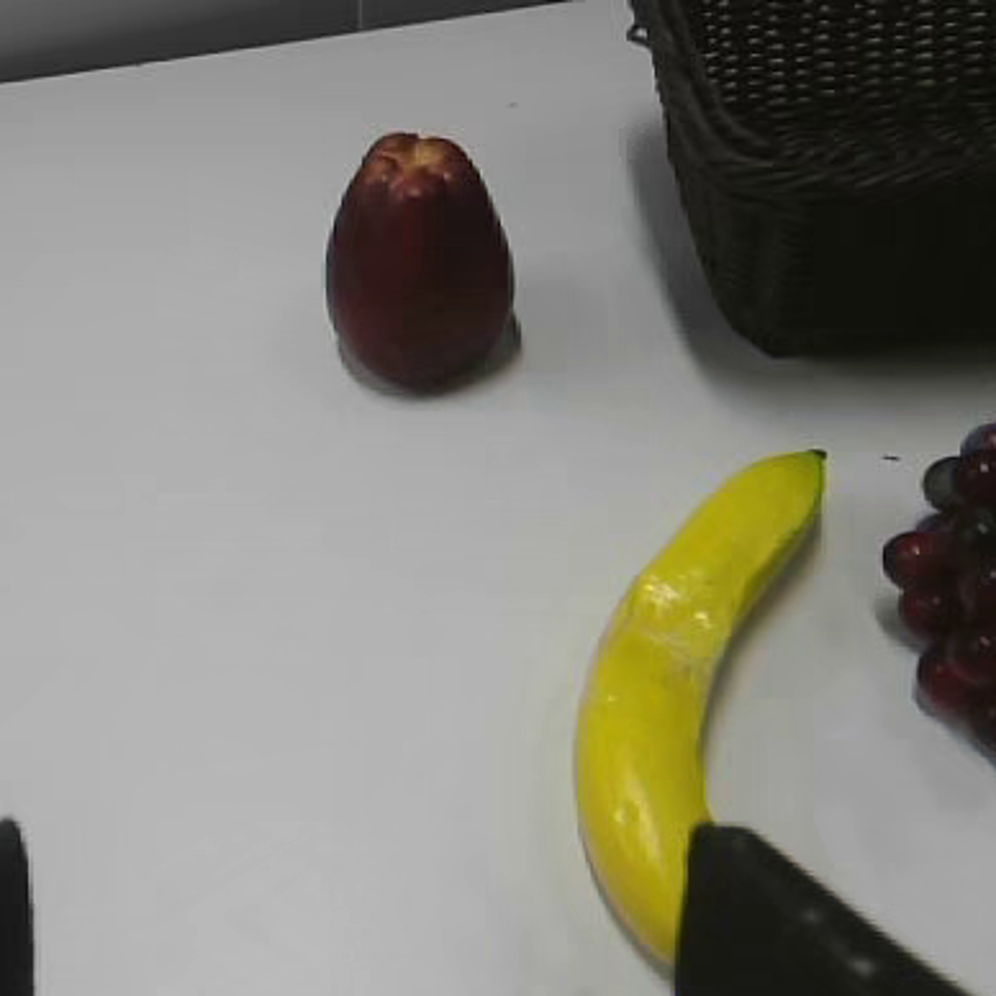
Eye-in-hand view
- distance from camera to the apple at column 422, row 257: 433 millimeters
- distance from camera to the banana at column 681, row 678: 352 millimeters
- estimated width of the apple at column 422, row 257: 66 millimeters
